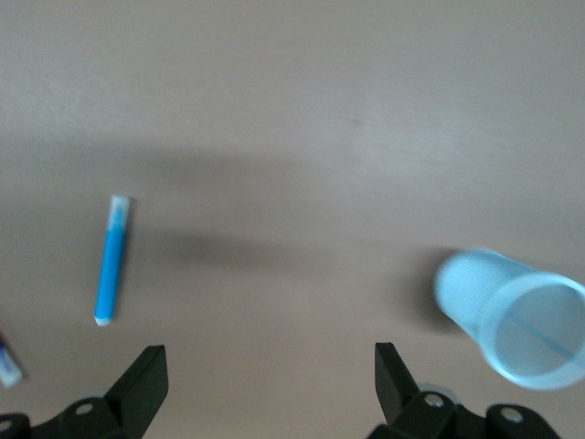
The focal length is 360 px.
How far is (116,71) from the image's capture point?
0.317 meters

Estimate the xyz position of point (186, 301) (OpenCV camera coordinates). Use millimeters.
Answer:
(-110, 82, 359)

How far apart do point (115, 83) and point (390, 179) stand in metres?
0.269

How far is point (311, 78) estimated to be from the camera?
12.57 inches

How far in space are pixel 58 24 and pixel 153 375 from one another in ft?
1.080

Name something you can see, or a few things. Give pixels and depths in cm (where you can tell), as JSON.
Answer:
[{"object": "light blue cup", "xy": [511, 315]}, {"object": "blue marker", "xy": [111, 261], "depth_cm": 34.0}]

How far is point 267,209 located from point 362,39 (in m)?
0.176

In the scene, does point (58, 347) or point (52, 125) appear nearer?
point (52, 125)

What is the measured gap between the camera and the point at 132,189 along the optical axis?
1.108 feet

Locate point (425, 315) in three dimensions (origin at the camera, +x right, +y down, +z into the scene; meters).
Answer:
(0.134, 0.097, 0.362)

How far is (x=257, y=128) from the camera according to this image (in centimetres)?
32.7

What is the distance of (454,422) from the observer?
0.097 meters

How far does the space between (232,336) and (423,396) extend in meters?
0.287

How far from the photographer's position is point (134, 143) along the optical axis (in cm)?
32.9

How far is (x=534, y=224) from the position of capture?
34.5 centimetres

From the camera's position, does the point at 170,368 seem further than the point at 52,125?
Yes

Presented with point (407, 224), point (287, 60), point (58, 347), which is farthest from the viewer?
point (58, 347)

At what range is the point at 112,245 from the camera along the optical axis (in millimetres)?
337
